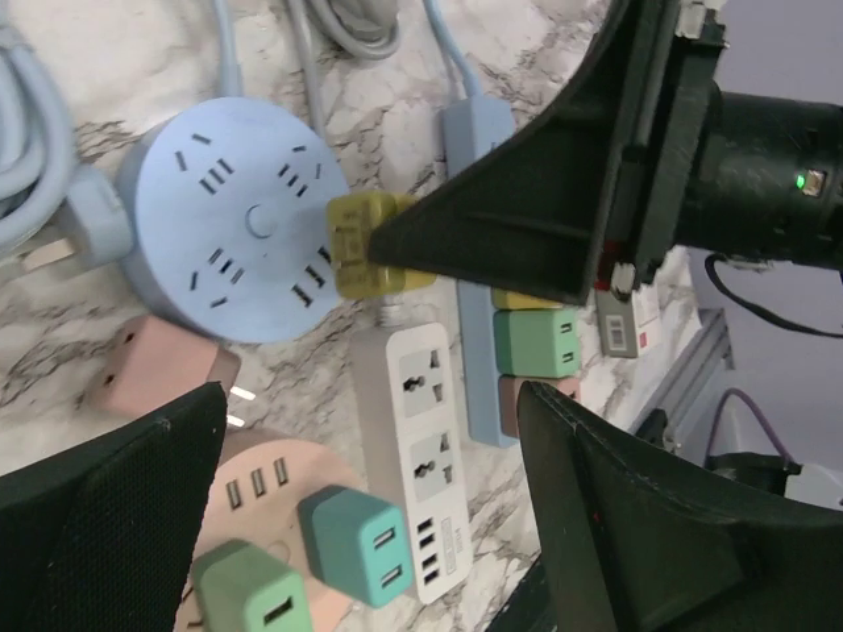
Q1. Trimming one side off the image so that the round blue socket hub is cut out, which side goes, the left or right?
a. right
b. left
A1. b. left

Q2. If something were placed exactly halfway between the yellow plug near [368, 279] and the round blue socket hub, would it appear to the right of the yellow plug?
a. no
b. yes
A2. a. no

